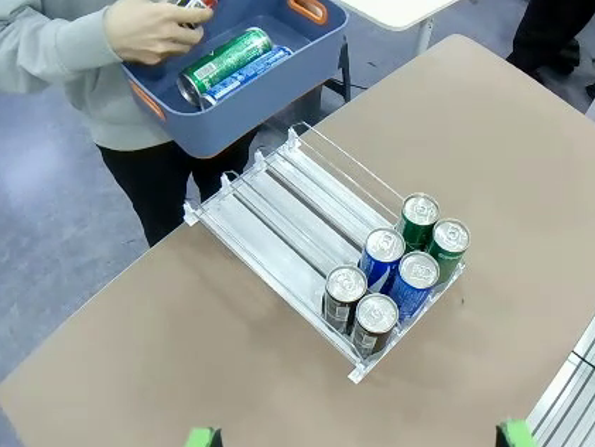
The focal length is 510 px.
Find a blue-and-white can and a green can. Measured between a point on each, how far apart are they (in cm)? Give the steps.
Blue-and-white can: at (385, 246), depth ≈ 63.7 cm
Green can: at (240, 51), depth ≈ 61.7 cm
Offset in the image plane ≈ 32.2 cm
Depth offset = 63.7 - 61.7 = 2.0 cm
Distance = √(offset in the image plane² + depth offset²) = √(32.2² + 2.0²) = 32.3 cm
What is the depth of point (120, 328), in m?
0.691
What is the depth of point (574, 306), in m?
0.796
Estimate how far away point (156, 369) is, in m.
0.671
